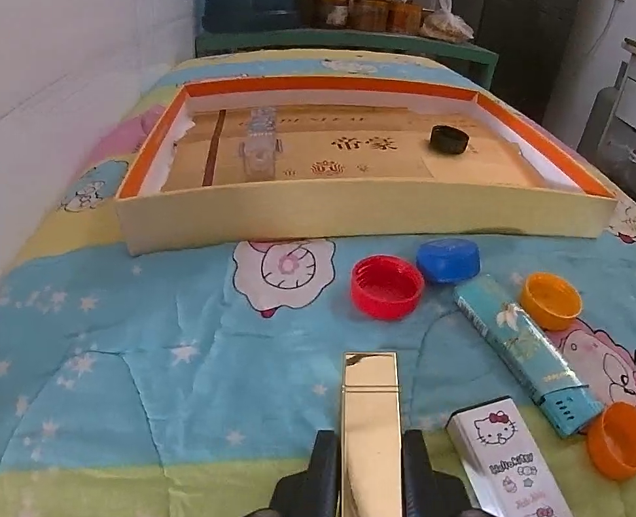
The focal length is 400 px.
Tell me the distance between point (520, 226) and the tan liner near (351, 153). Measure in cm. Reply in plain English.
Approximately 12.8 cm.
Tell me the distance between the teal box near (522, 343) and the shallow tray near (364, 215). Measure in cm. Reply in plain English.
Approximately 9.8 cm.
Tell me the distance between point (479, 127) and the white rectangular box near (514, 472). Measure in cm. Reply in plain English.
Approximately 33.9 cm.
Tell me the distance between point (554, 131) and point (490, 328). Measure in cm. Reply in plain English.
Approximately 247.2 cm.
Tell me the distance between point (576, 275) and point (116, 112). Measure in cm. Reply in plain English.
Approximately 46.1 cm.
